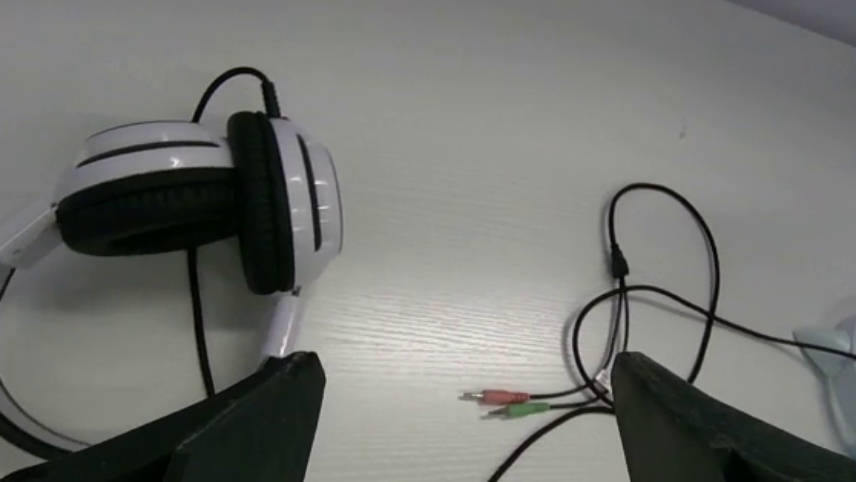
**To bring the dark earcup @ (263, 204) within the gripper's grasp, should the gripper travel toward the camera image's right side?
a) yes
b) no**
b

**Which way should the gripper move sideways to bump into the headphones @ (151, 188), right or left, from the camera's view?
a) right
b) left**
b

**If this photo were mirrored horizontally, on which side of the gripper would the headphones appear, right or left?
a) right
b) left**
a

